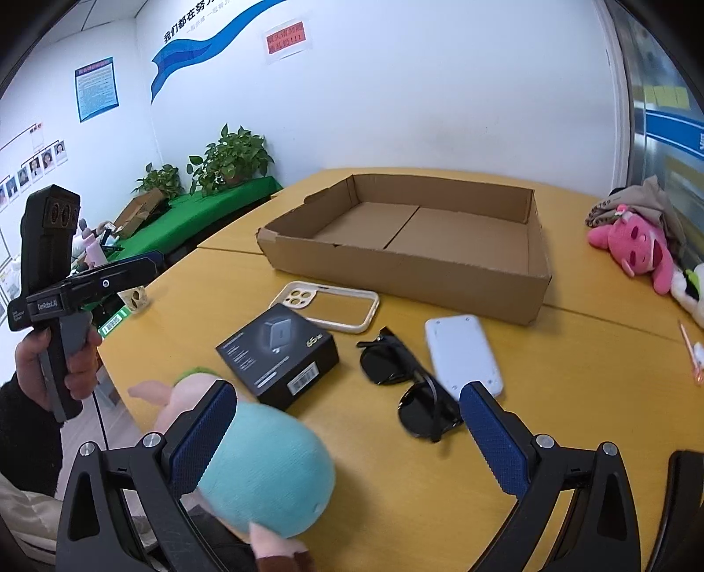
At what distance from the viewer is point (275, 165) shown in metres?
1.290

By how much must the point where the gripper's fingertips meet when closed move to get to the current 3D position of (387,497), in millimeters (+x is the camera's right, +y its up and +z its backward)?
(31, -121, -48)

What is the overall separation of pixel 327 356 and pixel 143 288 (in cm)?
48.1

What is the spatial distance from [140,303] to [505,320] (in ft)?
2.219

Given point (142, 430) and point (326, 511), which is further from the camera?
point (142, 430)

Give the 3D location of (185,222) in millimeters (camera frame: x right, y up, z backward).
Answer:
(-699, 351, -974)

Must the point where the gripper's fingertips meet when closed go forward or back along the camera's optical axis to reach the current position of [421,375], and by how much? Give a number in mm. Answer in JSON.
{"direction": "forward", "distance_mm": 110}

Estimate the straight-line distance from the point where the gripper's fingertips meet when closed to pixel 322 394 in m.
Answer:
0.155

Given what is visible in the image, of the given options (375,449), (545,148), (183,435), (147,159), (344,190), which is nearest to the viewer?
(183,435)

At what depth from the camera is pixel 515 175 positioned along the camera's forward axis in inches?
31.86

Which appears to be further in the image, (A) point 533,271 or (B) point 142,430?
(A) point 533,271

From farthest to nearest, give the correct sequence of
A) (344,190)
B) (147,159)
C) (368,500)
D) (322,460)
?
(147,159)
(344,190)
(368,500)
(322,460)

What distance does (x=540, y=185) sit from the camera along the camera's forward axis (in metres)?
0.732

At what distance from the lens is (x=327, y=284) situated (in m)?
0.418

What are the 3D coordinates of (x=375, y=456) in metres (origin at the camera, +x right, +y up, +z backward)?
(0.024, -0.134, -0.209)

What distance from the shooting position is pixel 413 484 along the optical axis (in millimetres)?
182

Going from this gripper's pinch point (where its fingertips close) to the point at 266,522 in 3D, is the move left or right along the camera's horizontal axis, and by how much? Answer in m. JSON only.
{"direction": "left", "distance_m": 0.049}

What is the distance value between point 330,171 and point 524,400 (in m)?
1.168

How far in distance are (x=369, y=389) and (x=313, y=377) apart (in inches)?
2.32

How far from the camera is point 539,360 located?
0.246m

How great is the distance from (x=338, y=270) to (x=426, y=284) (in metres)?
0.129

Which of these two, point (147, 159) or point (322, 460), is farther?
point (147, 159)

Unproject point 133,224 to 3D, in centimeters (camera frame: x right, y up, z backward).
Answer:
(-118.1, 43.5, -108.6)

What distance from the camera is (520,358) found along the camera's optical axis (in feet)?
0.838

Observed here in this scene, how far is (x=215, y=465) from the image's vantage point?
0.412ft

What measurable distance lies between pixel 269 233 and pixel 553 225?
62.0cm

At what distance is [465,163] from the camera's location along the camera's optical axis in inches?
34.84
